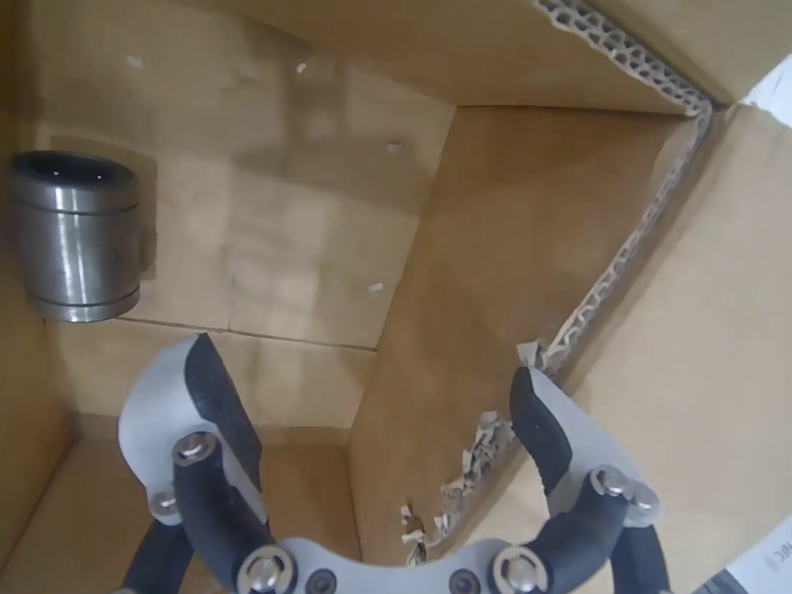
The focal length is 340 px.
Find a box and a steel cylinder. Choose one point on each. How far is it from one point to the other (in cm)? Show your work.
Box: at (467, 225), depth ≈ 17.8 cm
Steel cylinder: at (76, 236), depth ≈ 14.4 cm
Offset in the image plane ≈ 18.0 cm
Depth offset = 17.8 − 14.4 = 3.4 cm
Distance = √(offset in the image plane² + depth offset²) = √(18.0² + 3.4²) = 18.3 cm
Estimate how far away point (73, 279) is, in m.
0.154
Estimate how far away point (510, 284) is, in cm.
14.5
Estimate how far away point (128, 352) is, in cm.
23.0
